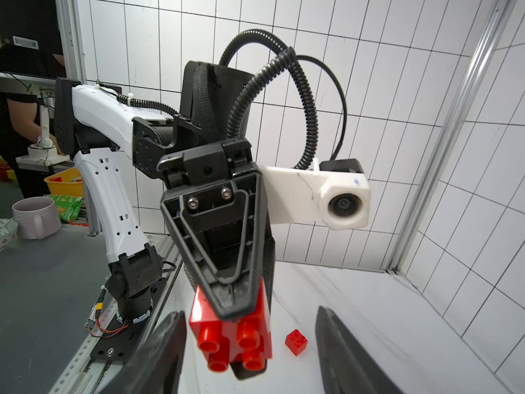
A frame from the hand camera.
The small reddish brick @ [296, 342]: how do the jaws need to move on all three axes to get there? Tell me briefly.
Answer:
The fingertips need to go 9.5 cm right, 36.8 cm down and 22.2 cm forward.
